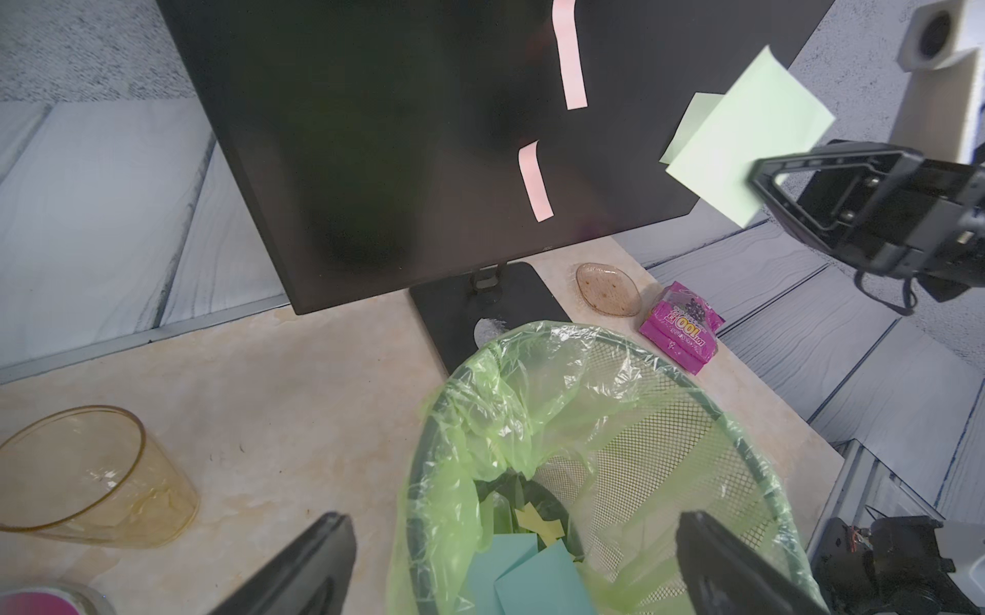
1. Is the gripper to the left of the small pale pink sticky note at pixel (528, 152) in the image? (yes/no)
yes
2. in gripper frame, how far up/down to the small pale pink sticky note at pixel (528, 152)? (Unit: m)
0.07 up
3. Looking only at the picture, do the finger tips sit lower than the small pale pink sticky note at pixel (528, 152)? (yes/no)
yes
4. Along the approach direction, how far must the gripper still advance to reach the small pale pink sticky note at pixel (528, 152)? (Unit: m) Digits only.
0.28
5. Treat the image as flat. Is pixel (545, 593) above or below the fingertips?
below
